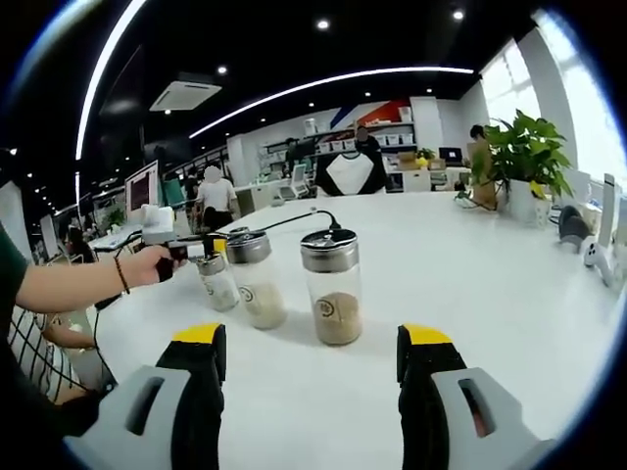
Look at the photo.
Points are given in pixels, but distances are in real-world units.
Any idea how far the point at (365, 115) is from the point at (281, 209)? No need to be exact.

~15 ft

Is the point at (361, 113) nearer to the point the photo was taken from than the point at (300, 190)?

no

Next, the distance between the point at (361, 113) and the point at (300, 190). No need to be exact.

That's roughly 10 ft.

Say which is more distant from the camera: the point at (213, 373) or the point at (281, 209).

The farther one is the point at (281, 209).

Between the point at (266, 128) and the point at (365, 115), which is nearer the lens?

Looks like the point at (365, 115).

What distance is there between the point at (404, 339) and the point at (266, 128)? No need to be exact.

Somewhere around 20 ft.

